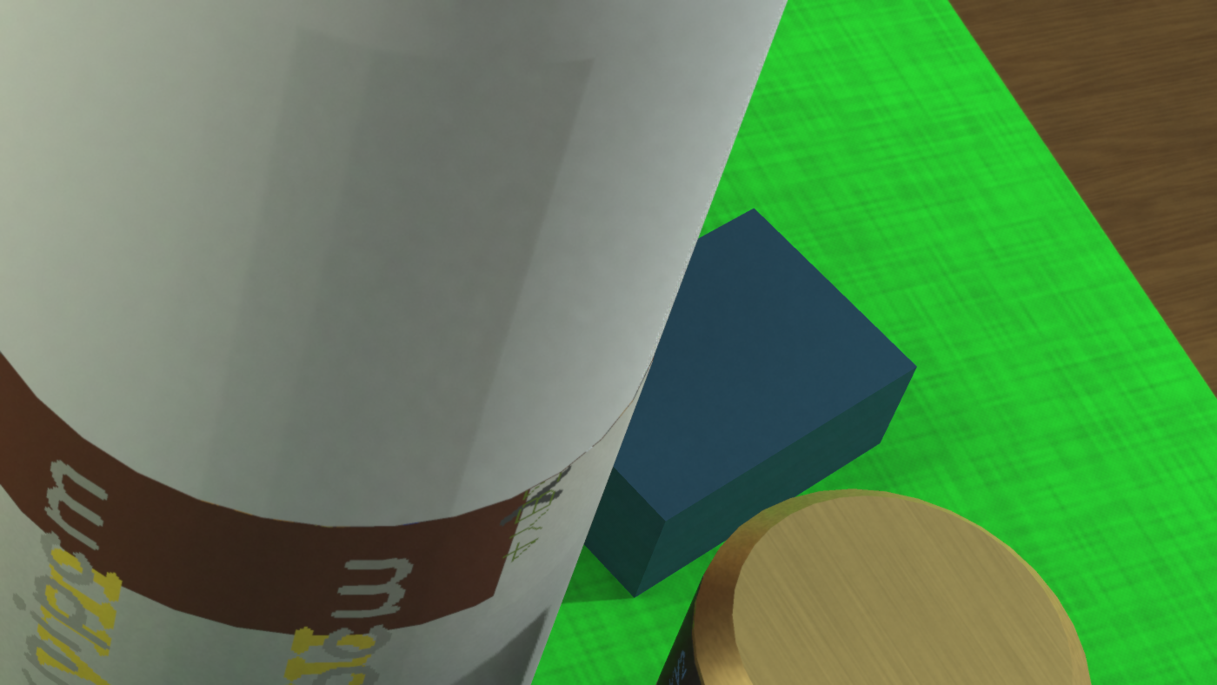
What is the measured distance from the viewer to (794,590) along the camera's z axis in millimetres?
387

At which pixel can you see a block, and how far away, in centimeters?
(741, 402), 55.1 centimeters

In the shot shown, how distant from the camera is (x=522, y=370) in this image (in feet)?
1.107

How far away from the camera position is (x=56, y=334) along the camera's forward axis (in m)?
0.343

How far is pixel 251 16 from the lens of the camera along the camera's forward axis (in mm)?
292

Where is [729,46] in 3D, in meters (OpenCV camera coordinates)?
(0.012, -0.030, 0.313)

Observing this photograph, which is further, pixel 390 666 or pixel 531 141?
pixel 390 666

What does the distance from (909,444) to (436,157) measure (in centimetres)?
29.5

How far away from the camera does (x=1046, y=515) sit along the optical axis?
1.911 feet

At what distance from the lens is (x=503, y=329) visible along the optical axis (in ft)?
1.079

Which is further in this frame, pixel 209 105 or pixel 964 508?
pixel 964 508

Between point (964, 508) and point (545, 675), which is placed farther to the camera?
point (964, 508)

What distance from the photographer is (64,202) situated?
0.327 metres

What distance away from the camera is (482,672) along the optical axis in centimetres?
39.4

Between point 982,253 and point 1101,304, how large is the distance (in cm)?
2.6

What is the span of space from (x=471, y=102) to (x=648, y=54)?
0.019 meters

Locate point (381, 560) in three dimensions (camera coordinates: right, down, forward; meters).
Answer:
(-0.027, 0.026, 0.358)

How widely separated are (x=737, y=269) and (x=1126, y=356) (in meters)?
0.092
